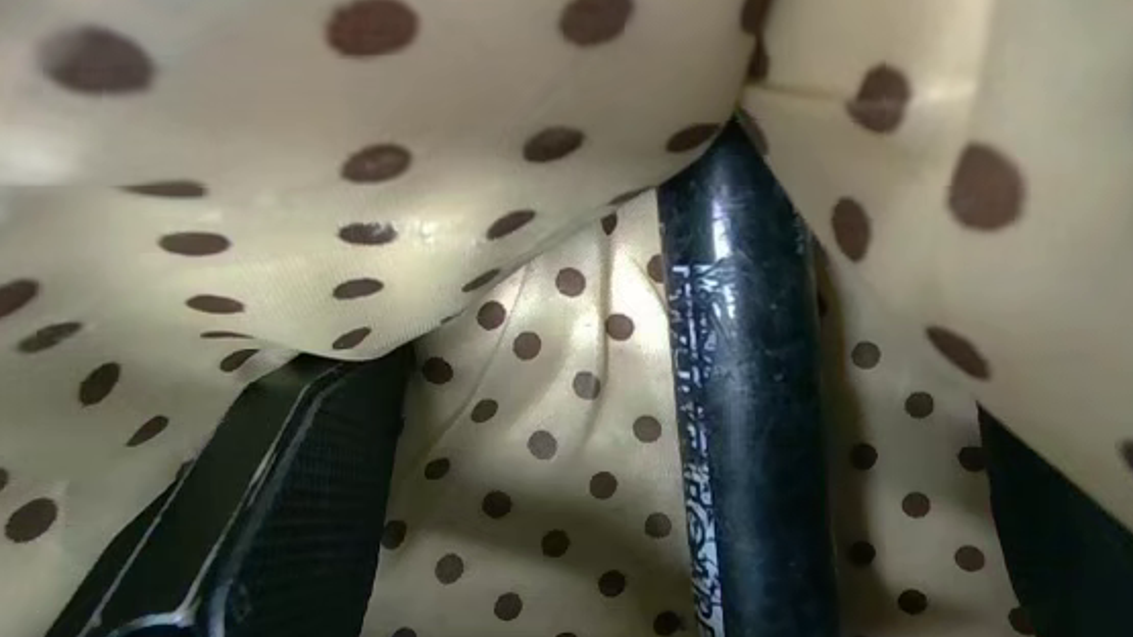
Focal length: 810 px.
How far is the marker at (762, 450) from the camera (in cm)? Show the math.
Real size ≈ 1.6 cm
Edge pixels: (680, 458), (828, 444)
Size in pixels = sqrt((828 - 680)^2 + (458 - 444)^2) = 149 px
Distance = focal length * real size / size in pixels = 810 * 1.6 / 149 = 8.7 cm
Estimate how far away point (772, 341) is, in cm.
8.1
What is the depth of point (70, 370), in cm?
7.4
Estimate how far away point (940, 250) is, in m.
0.061
